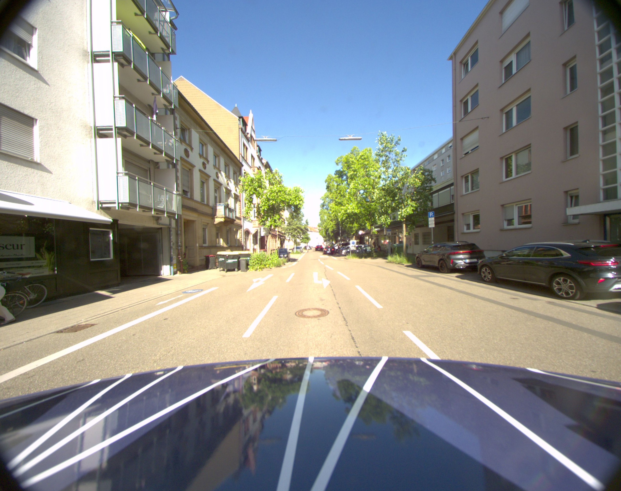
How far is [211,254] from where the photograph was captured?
1736 cm

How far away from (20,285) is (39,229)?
2.42m

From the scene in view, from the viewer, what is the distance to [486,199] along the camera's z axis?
13734mm

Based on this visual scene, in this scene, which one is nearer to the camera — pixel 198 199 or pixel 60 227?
pixel 60 227

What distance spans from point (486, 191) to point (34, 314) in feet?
68.4

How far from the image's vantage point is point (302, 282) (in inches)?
400

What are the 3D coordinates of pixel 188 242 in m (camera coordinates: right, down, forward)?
(-8.53, -0.38, 15.12)

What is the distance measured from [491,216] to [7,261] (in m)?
20.7

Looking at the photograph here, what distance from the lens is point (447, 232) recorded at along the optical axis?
2565cm

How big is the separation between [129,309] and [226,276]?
22.8ft

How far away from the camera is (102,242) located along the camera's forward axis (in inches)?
341

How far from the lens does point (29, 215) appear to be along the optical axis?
17.1 ft

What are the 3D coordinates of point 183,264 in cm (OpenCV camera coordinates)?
(-777, 98, 1327)

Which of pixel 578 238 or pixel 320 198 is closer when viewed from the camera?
pixel 578 238

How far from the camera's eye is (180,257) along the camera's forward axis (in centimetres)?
1328

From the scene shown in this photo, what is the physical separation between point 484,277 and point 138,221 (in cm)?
1519

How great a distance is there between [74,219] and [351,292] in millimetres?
8684

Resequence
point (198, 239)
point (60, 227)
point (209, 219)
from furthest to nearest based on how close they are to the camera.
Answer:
point (209, 219) → point (198, 239) → point (60, 227)

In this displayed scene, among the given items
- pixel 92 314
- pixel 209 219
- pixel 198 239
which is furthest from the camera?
pixel 209 219

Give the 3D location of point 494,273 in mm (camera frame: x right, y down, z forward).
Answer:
(6746, 939, 8045)

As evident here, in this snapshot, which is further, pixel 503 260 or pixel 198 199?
pixel 198 199

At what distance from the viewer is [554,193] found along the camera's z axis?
9874 mm

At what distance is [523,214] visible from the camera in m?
13.3
